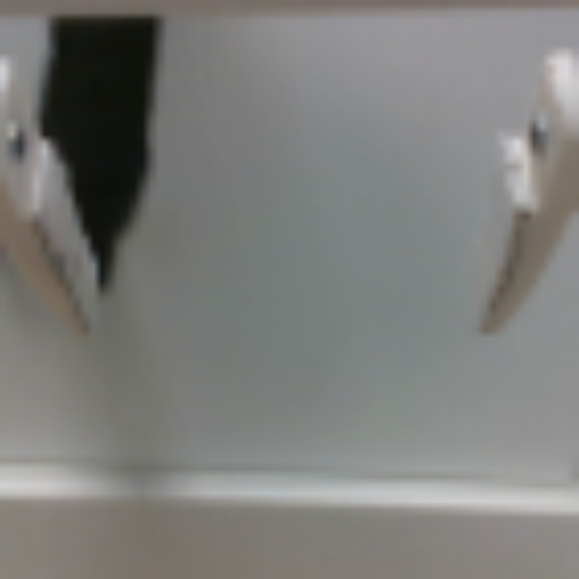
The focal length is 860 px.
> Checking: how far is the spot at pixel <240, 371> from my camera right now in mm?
339 millimetres, roughly.
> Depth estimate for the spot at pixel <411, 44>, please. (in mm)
The depth is 303 millimetres.
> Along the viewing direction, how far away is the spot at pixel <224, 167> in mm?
Close to 308 millimetres.
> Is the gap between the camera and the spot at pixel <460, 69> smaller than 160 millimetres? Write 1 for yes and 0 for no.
0
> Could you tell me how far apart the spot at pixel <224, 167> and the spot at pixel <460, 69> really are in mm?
My estimate is 92 millimetres.
